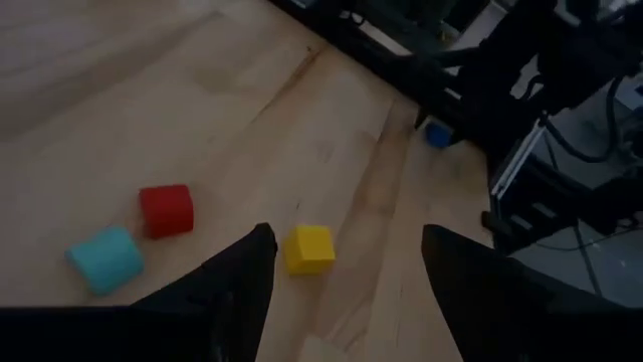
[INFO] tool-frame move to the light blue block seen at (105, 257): Left 14.1 cm / down 5.2 cm / forward 7.0 cm
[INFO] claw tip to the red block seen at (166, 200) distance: 17.1 cm
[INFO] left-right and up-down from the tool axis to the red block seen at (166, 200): Left 12.2 cm / down 3.4 cm
